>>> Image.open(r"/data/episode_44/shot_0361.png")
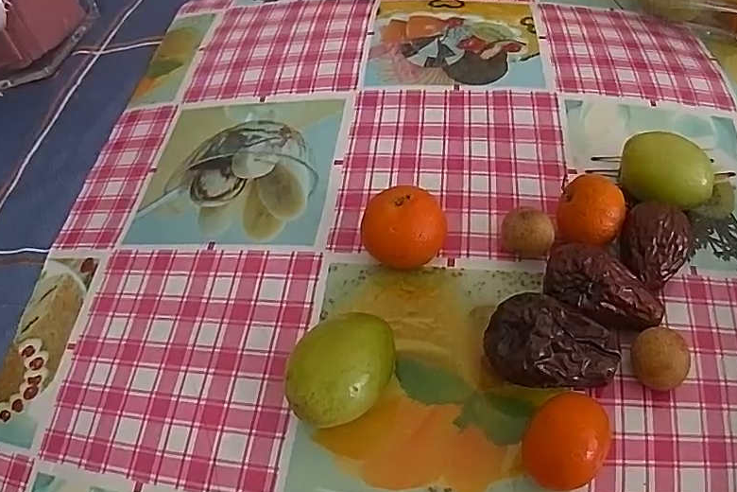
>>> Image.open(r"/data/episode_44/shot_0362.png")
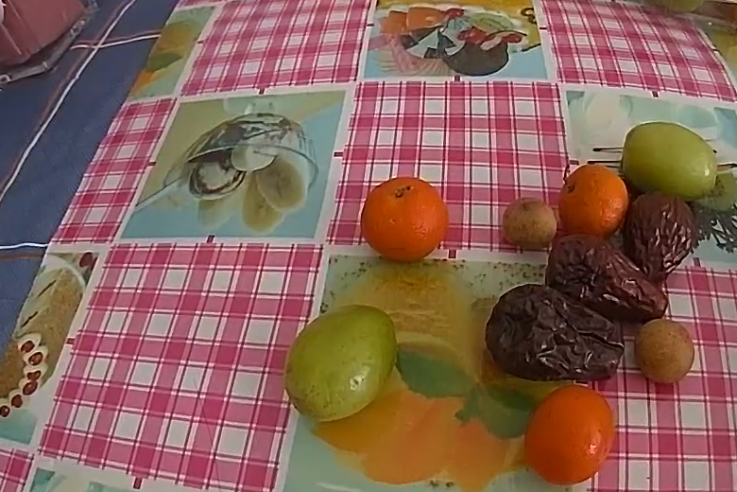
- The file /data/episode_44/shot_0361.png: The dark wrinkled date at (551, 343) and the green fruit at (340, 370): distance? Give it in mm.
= 81
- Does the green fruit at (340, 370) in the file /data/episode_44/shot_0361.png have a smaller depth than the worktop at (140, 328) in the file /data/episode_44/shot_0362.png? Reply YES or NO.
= YES
